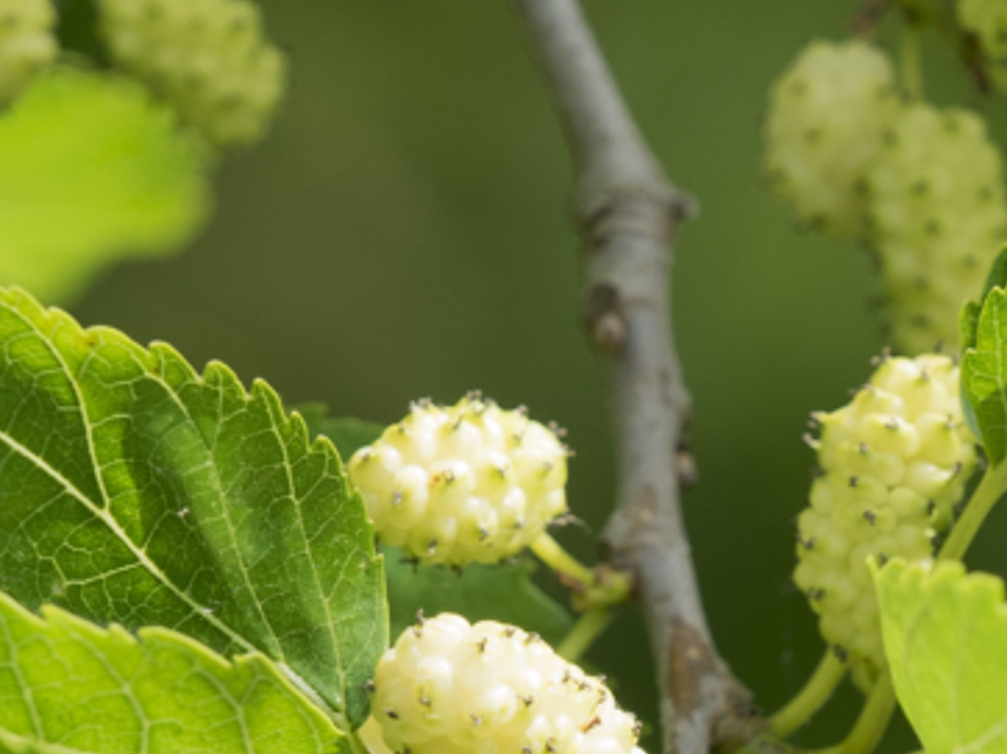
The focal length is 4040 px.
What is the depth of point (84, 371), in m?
0.229
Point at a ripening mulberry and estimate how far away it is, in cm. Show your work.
Position in the image: (880, 496)
Edges: (830, 646), (933, 354)
Span in pixels = sqrt((933 - 830)**2 + (646 - 354)**2) = 310 px
Physical span ~ 2.0 cm
Depth = focal length * physical span / span in pixels = 4040 * 2.0 / 310 = 26.1 cm
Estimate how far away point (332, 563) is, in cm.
23.4
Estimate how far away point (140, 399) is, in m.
0.230
